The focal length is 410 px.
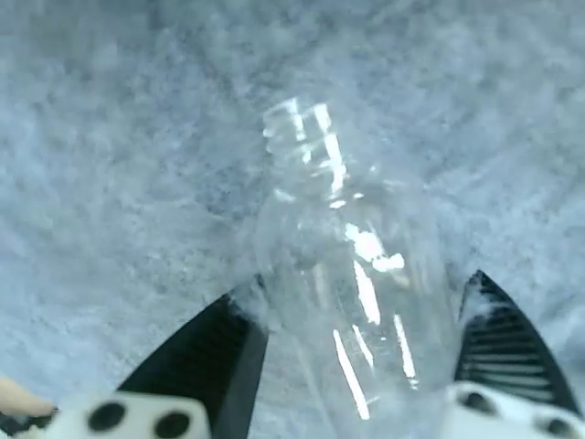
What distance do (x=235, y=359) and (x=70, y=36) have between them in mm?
90

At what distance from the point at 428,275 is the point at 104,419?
0.09m

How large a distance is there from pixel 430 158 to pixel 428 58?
2.5 centimetres

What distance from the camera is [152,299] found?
5.58 inches

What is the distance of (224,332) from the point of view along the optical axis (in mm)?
104

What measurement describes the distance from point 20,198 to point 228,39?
83 millimetres

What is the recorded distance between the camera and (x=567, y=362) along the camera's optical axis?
13.3 cm

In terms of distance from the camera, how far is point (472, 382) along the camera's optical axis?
8.0 cm

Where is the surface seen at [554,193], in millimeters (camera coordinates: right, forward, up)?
(68, 108, 7)

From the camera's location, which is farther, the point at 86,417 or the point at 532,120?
the point at 532,120

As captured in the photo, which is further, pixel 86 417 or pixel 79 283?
pixel 79 283

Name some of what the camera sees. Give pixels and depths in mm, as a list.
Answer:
- bottle (352, 247): 115 mm

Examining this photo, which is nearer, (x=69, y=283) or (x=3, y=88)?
(x=3, y=88)

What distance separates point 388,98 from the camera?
0.10 m

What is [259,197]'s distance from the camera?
119mm

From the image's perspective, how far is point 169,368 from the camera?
0.09 metres

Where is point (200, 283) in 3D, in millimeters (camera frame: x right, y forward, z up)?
(-30, 136, -22)

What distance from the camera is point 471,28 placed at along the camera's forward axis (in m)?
0.09
